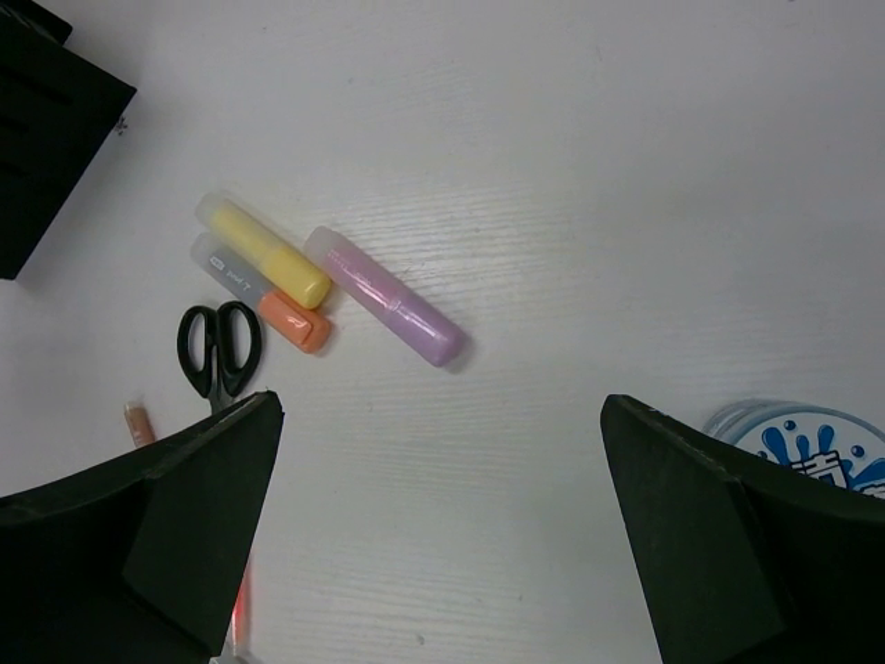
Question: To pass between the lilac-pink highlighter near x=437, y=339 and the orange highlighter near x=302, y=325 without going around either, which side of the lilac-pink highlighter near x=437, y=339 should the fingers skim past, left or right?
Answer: left

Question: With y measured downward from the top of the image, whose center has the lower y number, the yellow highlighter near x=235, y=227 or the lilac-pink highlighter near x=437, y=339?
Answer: the yellow highlighter

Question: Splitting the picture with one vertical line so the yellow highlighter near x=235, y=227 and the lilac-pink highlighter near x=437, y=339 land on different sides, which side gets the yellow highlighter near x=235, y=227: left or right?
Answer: left

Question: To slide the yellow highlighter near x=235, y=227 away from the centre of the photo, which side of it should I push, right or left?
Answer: right

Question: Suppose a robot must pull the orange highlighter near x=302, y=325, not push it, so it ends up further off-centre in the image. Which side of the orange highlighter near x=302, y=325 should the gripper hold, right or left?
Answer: left

